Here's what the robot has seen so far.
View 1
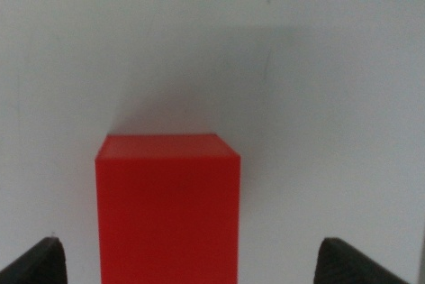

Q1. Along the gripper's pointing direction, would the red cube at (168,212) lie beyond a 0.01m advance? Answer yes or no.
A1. Yes

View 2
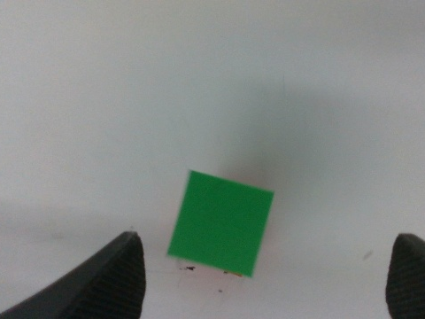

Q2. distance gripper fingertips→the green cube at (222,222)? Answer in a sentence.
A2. The distance from the fingertips to the green cube at (222,222) is 0.083m.

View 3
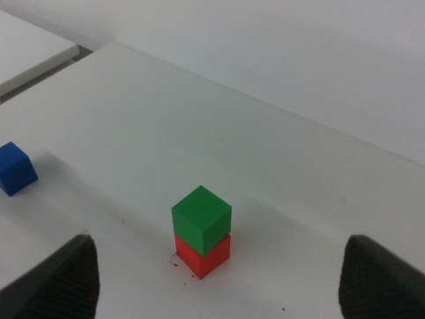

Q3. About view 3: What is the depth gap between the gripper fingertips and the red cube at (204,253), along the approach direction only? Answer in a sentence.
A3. In the gripper's forward direction, the gap from the tips to the red cube at (204,253) measures 0.299m.

